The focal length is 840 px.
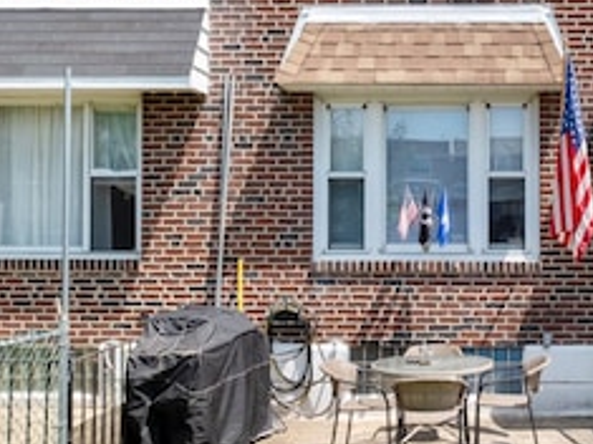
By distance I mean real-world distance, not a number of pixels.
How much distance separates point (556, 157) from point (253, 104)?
3.61 meters

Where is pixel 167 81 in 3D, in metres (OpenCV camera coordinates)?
(-1.34, -1.55, 9.77)

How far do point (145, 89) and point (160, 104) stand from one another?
1.53ft

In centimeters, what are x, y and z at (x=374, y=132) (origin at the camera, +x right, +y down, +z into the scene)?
(93, -105, 984)

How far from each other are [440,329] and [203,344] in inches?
120

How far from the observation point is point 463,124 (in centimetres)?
967

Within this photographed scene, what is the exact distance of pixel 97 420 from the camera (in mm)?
7447

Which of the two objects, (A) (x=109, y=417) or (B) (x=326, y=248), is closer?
(A) (x=109, y=417)

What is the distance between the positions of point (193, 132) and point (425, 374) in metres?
4.37

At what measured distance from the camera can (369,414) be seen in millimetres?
9538

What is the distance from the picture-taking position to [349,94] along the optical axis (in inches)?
386

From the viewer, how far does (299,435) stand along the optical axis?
895cm

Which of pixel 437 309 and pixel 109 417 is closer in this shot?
pixel 109 417

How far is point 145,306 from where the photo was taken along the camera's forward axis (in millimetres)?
10413

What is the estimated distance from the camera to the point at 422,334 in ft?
31.6

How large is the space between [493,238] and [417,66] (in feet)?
7.09

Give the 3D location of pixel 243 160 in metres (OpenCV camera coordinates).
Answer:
(-0.56, -0.73, 10.19)

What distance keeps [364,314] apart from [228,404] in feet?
7.84

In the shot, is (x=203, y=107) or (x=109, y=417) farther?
(x=203, y=107)

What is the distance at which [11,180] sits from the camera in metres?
10.9

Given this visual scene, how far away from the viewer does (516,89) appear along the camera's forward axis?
9125 millimetres
